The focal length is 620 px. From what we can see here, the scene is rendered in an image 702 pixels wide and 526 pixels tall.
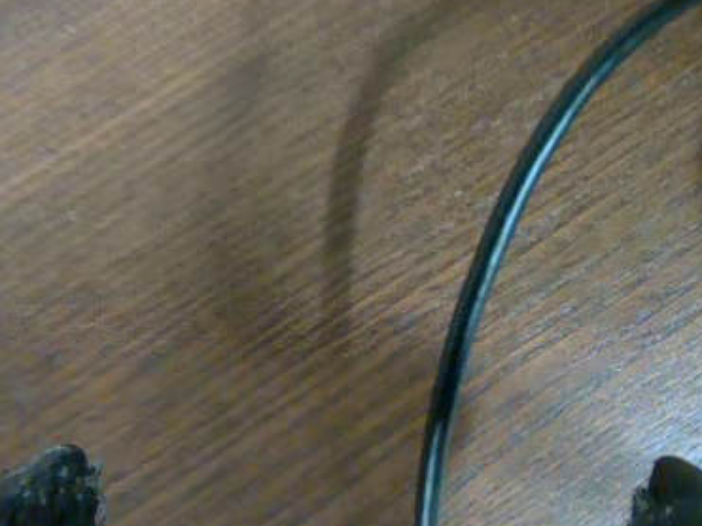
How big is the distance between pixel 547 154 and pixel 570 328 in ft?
0.13

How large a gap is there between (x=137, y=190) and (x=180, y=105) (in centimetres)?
2.3

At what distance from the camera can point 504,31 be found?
0.15 meters

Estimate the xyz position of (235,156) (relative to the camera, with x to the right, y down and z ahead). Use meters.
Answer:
(-0.027, -0.025, 0.144)

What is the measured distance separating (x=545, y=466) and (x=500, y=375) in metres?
0.02

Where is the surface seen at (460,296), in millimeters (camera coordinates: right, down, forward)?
(24, 7, 132)

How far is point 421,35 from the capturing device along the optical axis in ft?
0.48

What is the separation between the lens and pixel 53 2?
151 mm

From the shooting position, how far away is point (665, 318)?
0.14 m

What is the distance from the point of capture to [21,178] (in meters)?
0.14

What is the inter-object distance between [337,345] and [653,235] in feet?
0.25

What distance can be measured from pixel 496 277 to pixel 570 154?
1.36 inches

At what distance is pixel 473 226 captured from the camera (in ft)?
0.46

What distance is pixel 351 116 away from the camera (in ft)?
0.47

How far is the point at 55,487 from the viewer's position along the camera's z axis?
8.5 centimetres

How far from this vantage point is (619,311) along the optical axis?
13.6 centimetres

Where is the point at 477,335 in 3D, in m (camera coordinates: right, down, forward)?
(0.028, 0.016, 0.136)

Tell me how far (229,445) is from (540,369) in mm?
70
